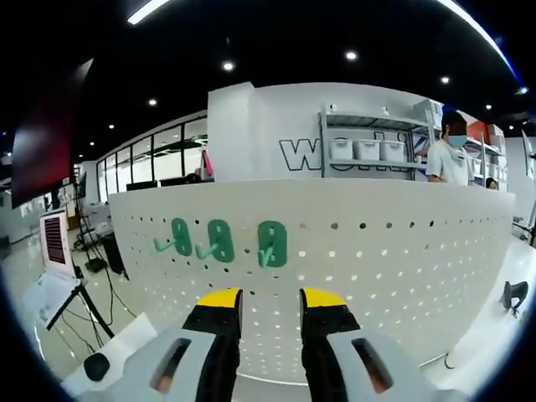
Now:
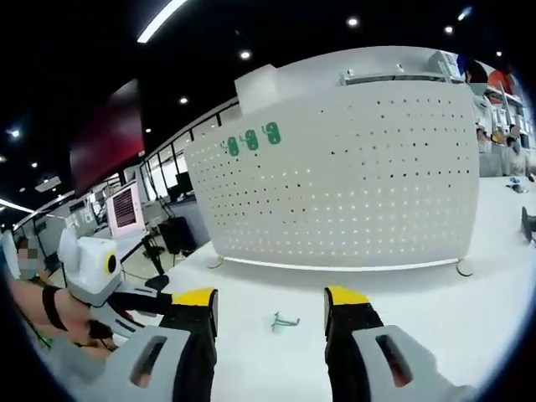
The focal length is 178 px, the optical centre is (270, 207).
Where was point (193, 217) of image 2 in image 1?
hidden
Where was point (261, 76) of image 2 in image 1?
[237, 94]
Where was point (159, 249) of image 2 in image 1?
[101, 261]
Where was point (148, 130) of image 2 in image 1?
[111, 126]
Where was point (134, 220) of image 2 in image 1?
[63, 261]
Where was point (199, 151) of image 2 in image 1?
[127, 216]
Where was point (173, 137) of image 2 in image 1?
[134, 140]
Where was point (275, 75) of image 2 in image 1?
[251, 96]
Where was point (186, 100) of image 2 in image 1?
[155, 102]
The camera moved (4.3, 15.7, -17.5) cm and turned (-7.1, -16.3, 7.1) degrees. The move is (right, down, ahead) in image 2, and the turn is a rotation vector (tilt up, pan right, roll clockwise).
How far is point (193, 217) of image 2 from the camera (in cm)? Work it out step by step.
Match in image 1: hidden, so can't triangulate
Depth ~ 229.2 cm
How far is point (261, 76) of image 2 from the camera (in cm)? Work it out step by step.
Match in image 1: (237, 94)
Lens distortion: too large to triangulate
Depth ~ 225.6 cm
